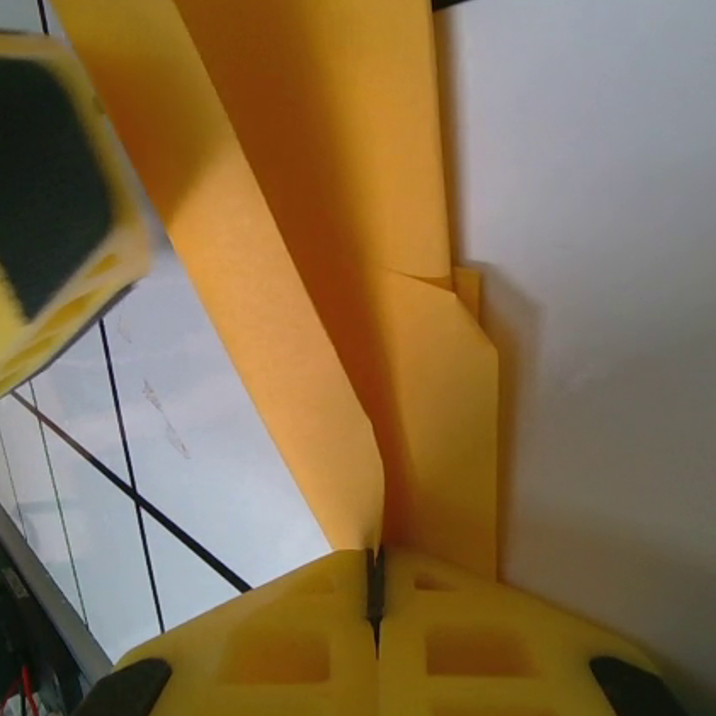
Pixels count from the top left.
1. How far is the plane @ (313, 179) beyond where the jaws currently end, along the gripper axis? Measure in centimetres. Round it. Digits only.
1
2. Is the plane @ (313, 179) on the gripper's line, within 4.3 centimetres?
No
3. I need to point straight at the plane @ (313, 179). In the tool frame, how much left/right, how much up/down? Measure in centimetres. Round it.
left 1, up 5
